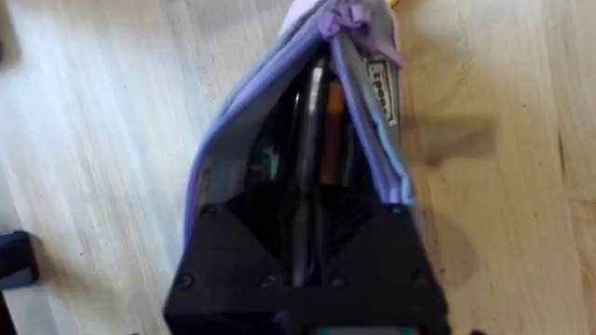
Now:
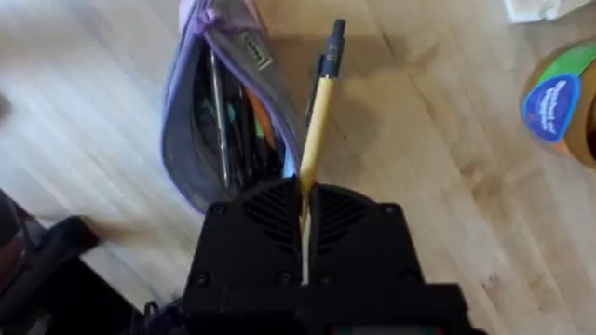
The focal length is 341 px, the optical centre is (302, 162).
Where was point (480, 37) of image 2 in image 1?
out of view
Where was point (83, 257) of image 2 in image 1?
[6, 293]
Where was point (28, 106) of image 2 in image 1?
[41, 69]
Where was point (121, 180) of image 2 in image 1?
[106, 207]
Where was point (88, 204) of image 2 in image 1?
[49, 223]
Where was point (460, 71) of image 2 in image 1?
out of view
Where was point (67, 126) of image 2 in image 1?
[74, 111]
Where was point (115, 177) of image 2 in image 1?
[101, 201]
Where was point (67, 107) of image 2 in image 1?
[86, 88]
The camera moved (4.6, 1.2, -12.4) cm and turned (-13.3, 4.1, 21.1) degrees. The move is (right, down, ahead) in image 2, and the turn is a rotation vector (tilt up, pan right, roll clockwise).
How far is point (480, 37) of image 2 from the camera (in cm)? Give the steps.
Match in image 1: out of view, so can't triangulate
Estimated depth ~ 36.6 cm
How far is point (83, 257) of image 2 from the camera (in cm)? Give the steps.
Match in image 1: (6, 293)
Lens distortion: small
Without the rotation = (6, 293) rotated by (13.3, -4.1, -21.1) degrees = (44, 311)
Parallax in y = 311 - 257 = 54 px
Pixels from centre = 311 - 162 = 149 px
Depth = (focal length * move down - pixels from centre * move ahead) / parallax = (341 * 1.2 - 149 * (-12.4)) / 54 = (409.2 - (-1847.6)) / 54 = 2256.8 / 54 = 41.8 cm
